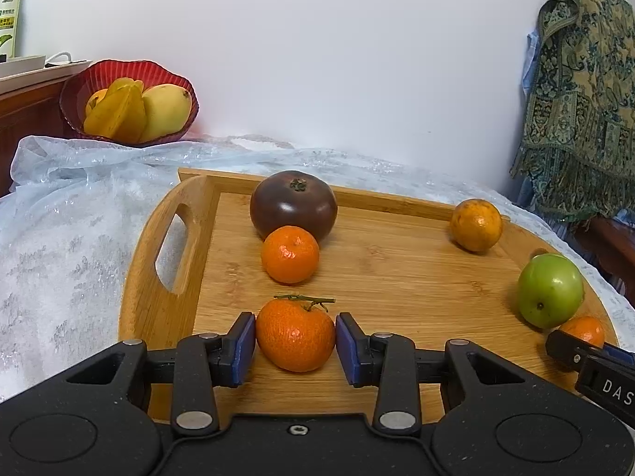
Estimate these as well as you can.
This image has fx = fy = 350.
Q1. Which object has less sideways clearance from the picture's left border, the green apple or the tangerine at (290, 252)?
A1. The tangerine.

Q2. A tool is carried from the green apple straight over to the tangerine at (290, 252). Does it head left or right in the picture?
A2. Left.

